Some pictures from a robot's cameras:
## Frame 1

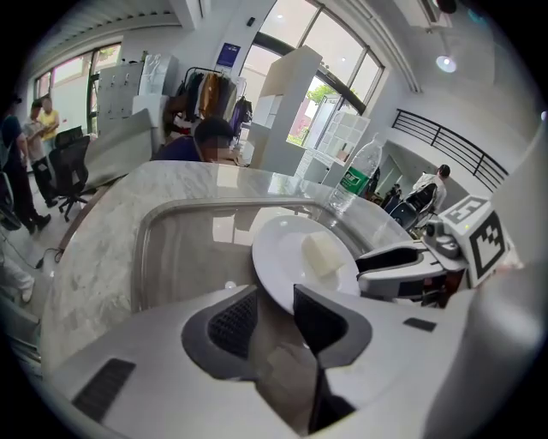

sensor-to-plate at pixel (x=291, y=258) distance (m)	0.14
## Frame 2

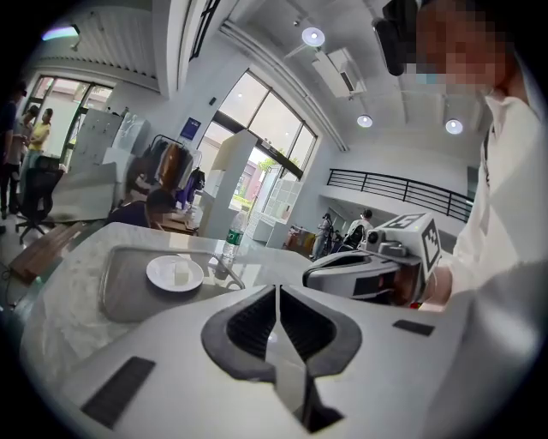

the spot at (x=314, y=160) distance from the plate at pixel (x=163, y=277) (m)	5.37
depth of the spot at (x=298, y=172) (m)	4.69
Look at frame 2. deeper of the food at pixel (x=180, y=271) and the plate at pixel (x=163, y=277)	food
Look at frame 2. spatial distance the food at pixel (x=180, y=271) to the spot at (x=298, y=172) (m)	4.94
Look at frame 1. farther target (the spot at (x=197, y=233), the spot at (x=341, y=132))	spot at (x=341, y=132)
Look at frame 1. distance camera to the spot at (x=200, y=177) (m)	0.23
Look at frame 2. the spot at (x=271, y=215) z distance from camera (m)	3.76
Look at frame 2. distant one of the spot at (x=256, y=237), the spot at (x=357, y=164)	spot at (x=357, y=164)
